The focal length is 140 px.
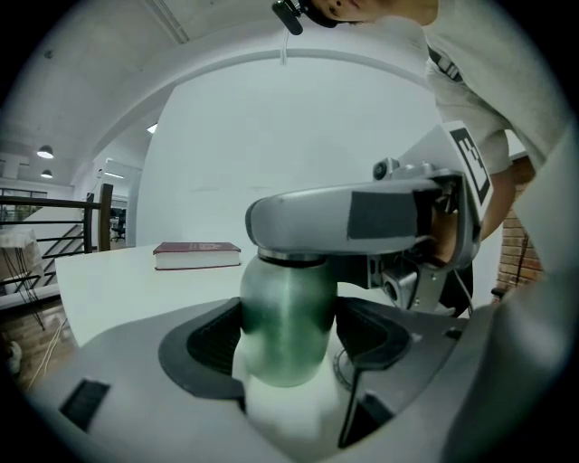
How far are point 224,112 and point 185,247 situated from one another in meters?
0.826

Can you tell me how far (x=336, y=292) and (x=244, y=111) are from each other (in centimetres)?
94.5

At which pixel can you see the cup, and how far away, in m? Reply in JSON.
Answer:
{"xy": [285, 303], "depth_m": 0.063}

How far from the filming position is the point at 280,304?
6.4 cm

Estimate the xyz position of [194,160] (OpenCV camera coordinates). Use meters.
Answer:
(-0.541, -0.408, 0.646)

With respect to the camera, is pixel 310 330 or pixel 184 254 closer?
pixel 310 330

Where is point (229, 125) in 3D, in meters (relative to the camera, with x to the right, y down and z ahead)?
(-0.337, -0.601, 0.624)

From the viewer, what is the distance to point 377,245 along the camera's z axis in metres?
0.047

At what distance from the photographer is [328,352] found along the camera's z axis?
0.110 metres

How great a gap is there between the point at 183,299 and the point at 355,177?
2.384 feet

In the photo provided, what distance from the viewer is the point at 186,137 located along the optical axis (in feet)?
2.133

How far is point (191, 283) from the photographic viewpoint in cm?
22.6

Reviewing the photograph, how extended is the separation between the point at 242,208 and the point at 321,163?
42.8 cm

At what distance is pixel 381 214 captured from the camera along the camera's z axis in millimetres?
45

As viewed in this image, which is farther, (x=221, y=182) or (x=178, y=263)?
(x=221, y=182)

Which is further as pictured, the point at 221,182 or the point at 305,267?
the point at 221,182

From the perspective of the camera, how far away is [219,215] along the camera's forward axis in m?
0.639

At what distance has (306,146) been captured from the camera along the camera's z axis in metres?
0.596
